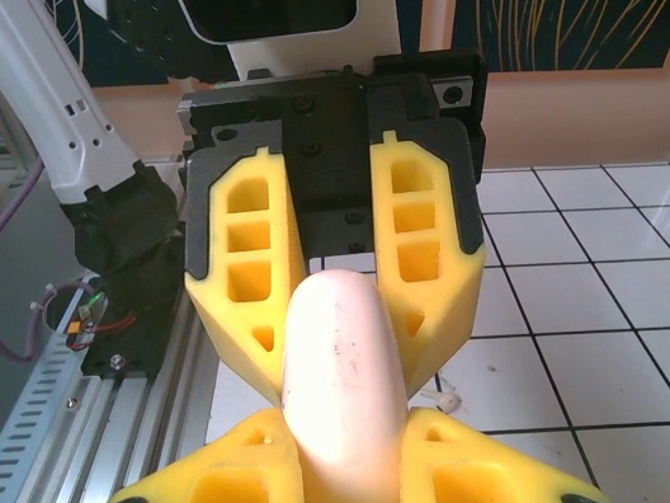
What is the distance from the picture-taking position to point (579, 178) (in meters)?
0.690

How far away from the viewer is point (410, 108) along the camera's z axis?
0.144 metres

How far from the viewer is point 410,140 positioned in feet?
0.440

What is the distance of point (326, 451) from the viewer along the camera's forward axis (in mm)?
78

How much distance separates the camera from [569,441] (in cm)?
39.4

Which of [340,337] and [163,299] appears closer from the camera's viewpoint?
[340,337]

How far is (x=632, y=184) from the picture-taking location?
26.55 inches

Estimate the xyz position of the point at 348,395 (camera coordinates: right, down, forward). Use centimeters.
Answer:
(0.2, 2.4, 8.2)

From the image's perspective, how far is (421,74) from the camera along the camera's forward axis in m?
0.157

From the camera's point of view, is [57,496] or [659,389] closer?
[57,496]

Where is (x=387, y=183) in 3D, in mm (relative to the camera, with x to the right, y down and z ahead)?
(13, -17, 127)

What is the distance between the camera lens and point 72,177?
399 millimetres

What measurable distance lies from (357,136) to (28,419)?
42.1 centimetres

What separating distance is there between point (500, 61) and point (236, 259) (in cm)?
68.6

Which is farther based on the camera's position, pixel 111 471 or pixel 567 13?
pixel 567 13

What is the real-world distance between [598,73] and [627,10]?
8.3 cm

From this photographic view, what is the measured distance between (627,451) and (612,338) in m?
0.119

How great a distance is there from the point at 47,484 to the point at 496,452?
0.421m

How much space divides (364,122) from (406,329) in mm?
71

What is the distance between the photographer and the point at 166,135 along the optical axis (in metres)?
0.754

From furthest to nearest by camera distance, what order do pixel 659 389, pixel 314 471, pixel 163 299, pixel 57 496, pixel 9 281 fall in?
pixel 9 281
pixel 163 299
pixel 659 389
pixel 57 496
pixel 314 471

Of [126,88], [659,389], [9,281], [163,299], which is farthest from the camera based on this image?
[126,88]

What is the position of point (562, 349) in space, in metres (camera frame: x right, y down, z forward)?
(0.213, 0.092, 0.464)
